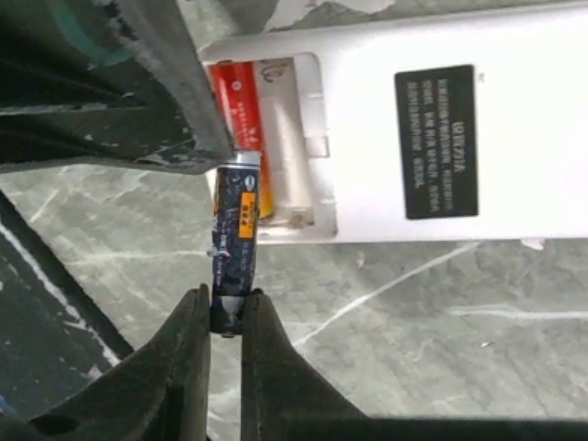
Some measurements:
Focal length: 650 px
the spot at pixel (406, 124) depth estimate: 152 mm
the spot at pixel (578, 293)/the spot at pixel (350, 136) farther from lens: the spot at pixel (578, 293)
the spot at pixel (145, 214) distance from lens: 197 mm
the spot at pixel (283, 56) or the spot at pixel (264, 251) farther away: the spot at pixel (264, 251)
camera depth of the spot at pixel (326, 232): 171 mm
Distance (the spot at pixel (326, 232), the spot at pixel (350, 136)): 28 mm
